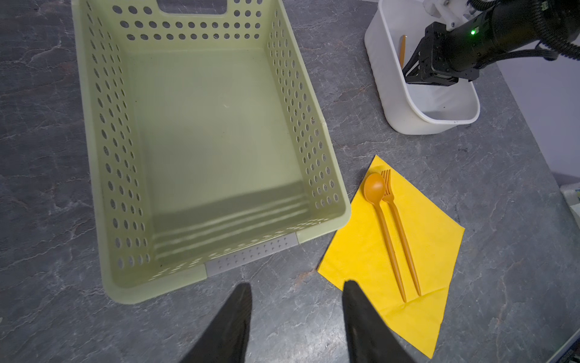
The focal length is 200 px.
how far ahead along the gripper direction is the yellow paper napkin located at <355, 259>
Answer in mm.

147mm

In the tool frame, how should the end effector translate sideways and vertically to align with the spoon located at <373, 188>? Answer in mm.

Right by 124mm and down by 63mm

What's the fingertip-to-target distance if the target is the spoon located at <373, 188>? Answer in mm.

250mm

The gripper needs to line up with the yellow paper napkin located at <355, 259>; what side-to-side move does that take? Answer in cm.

Right by 9cm

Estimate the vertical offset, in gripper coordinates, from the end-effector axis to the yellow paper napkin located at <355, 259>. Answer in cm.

Down by 13cm

